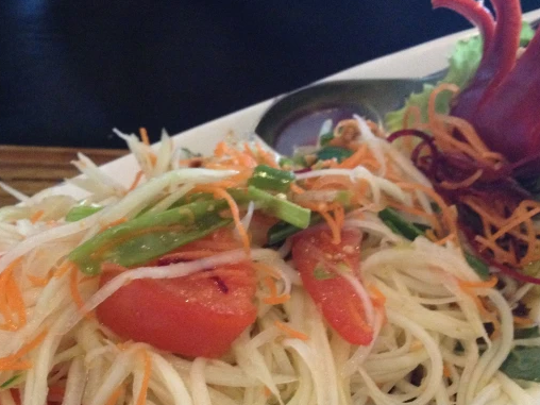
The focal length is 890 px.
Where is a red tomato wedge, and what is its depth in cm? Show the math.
Position in the image: (186, 305)
Opposite edges: (101, 322), (256, 286)
Span in the image = sqrt((256 - 101)**2 + (322 - 286)**2) = 159 px
Actual span ~ 4.9 cm
Distance = focal length * actual span / span in the image = 890 * 4.9 / 159 = 27.4 cm
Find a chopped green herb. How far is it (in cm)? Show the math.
Position in the image: (146, 238)
Opposite edges: (73, 262), (226, 206)
Span in the image = sqrt((226 - 73)**2 + (262 - 206)**2) = 163 px
Actual span ~ 5.1 cm
Distance = focal length * actual span / span in the image = 890 * 5.1 / 163 = 27.8 cm
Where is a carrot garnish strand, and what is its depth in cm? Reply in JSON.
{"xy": [142, 391], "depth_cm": 26.6}
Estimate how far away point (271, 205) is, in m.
0.29
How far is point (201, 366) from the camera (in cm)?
27.9
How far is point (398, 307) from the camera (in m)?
0.30
